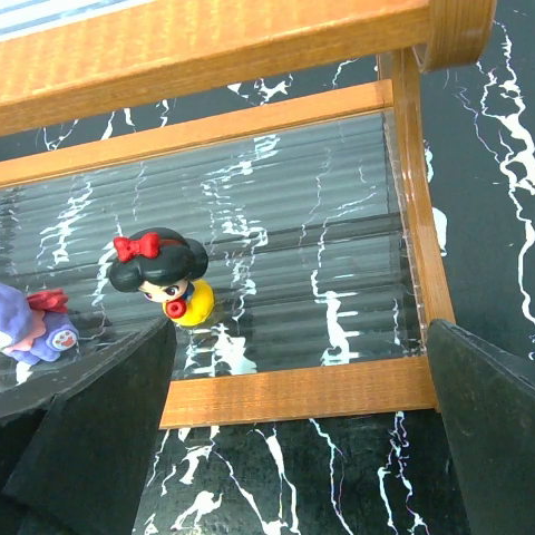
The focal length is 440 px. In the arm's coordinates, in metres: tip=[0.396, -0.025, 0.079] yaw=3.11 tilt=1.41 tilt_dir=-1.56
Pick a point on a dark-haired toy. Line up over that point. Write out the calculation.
Dark-haired toy: at (161, 278)
Going straight down, the gripper lands at: (321, 368)
Gap right in the picture ≈ -0.056 m
Gap up in the picture ≈ 0.027 m
Picture right, in the arm's axes = (cos(yaw), sin(yaw)) = (cos(3.11), sin(3.11)) = (-1.000, 0.032)
Picture up, in the arm's axes = (-sin(yaw), cos(yaw)) = (-0.032, -1.000)
Move = gap right × picture right + gap up × picture up = -0.056 × (-1.000, 0.032) + 0.027 × (-0.032, -1.000) = (0.055, -0.029) m
Goal = tip + move = (0.396, -0.025) + (0.055, -0.029) = (0.451, -0.054) m
Distance to move = √(0.055² + (-0.029)²) = 0.062 m
Already lined up (within 0.02 m)? 0.062 ≥ 0.02, so no
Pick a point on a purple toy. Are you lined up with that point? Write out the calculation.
Purple toy: at (5, 323)
Going straight down, the gripper lands at: (321, 368)
Gap right in the picture ≈ -0.131 m
Gap up in the picture ≈ 0.017 m
Picture right, in the arm's axes = (cos(yaw), sin(yaw)) = (cos(3.11), sin(3.11)) = (-1.000, 0.032)
Picture up, in the arm's axes = (-sin(yaw), cos(yaw)) = (-0.032, -1.000)
Move = gap right × picture right + gap up × picture up = -0.131 × (-1.000, 0.032) + 0.017 × (-0.032, -1.000) = (0.130, -0.021) m
Goal = tip + move = (0.396, -0.025) + (0.130, -0.021) = (0.526, -0.046) m
Distance to move = √(0.130² + (-0.021)²) = 0.132 m
Lined up (within 0.02 m)? 0.132 ≥ 0.02, so no
